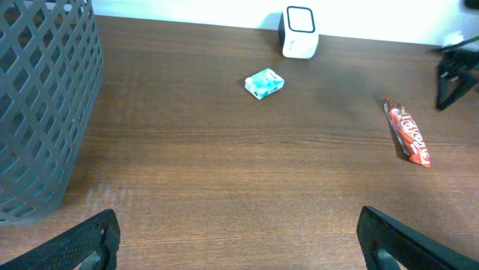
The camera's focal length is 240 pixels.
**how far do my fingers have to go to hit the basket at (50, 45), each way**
I'd say 219 mm to the left, 43 mm up and 223 mm forward.

